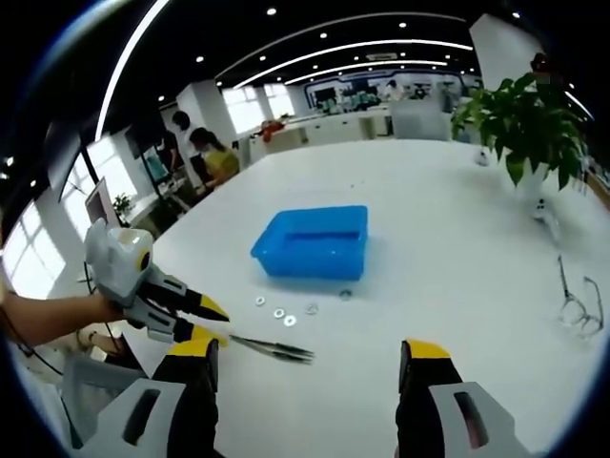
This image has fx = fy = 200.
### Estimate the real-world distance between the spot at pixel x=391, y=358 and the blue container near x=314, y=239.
about 0.242 metres

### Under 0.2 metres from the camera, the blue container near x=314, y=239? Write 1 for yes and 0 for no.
0

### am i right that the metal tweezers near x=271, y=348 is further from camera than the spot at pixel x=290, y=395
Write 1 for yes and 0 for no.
1

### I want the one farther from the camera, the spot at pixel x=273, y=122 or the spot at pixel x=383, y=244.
the spot at pixel x=273, y=122

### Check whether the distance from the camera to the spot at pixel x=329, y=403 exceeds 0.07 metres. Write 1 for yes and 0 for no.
1

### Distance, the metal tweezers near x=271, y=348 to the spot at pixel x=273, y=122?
about 3.392 metres

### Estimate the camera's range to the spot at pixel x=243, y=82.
about 3.936 metres

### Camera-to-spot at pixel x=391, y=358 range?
about 0.175 metres

